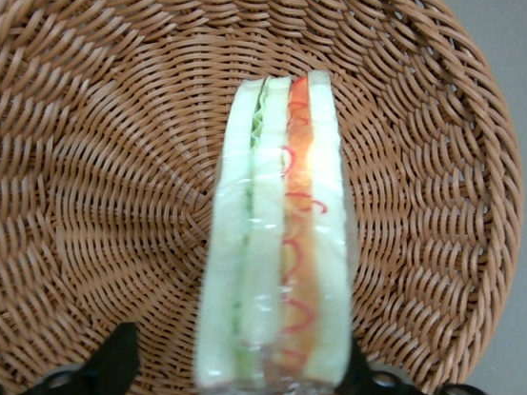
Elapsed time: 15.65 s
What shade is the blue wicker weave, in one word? Brown
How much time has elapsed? 15.65 seconds
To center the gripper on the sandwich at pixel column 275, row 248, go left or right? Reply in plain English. I'm going with right.
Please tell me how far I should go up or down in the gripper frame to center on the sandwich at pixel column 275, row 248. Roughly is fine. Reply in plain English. Jog 5 centimetres up.
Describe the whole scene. A wrapped sandwich with pale bread and green and orange-red fillings lies in a round brown wicker basket. The basket rests on a grey surface, and dark gripper parts show along the bottom edge.
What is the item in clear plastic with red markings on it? It is a packaged sandwich.
